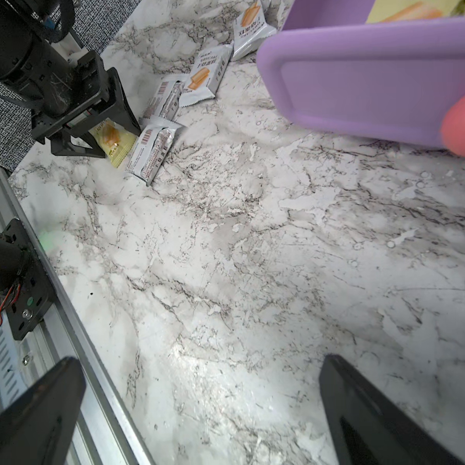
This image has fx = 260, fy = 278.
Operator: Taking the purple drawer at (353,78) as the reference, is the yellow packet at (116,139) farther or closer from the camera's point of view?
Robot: Farther.
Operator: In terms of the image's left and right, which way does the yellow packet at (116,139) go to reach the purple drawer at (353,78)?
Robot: Right.
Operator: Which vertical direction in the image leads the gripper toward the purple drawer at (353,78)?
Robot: Up.
